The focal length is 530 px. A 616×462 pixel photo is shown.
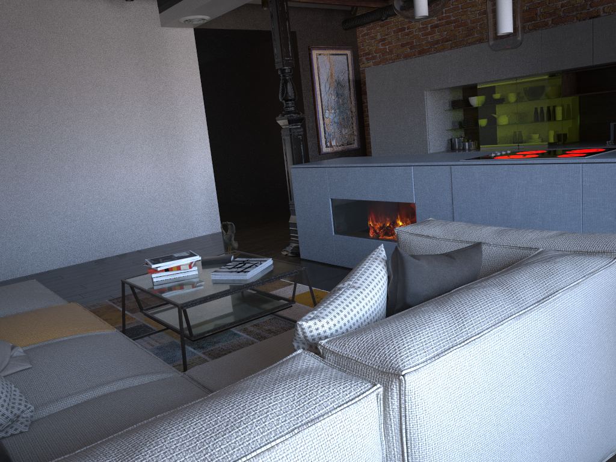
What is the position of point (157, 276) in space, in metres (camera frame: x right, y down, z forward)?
(-0.82, 0.23, 2.92)

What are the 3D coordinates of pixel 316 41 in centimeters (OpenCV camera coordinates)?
(12, -264, 731)

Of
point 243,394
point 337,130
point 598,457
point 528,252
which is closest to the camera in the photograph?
point 243,394

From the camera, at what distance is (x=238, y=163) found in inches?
351

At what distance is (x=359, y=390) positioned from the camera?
39.5 inches

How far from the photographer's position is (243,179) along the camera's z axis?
8.88 metres

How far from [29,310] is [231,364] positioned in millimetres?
1566

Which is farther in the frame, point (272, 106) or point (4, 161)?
point (272, 106)

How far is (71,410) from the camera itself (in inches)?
61.0

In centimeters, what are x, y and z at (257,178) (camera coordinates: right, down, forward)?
(-80, -89, 855)

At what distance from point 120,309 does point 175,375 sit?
86.7 inches

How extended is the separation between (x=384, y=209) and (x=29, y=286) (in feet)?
7.87

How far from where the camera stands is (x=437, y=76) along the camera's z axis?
5975 mm

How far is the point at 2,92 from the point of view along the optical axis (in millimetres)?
5067

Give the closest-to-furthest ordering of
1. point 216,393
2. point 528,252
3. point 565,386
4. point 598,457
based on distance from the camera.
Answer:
point 216,393 → point 565,386 → point 598,457 → point 528,252

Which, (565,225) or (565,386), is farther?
(565,225)

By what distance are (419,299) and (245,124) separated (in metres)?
7.36

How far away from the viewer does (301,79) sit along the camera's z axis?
721 centimetres

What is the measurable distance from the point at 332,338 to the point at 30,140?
501 cm

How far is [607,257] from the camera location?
165cm

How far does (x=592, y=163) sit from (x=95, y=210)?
478cm

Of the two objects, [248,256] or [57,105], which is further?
[57,105]

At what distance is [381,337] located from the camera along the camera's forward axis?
1182 mm
